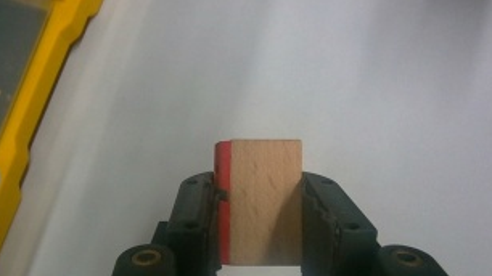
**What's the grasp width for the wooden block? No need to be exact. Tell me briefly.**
It measures about 18 millimetres.

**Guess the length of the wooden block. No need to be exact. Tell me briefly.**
31 millimetres end to end.

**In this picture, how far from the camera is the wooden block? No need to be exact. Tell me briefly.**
Approximately 87 millimetres.

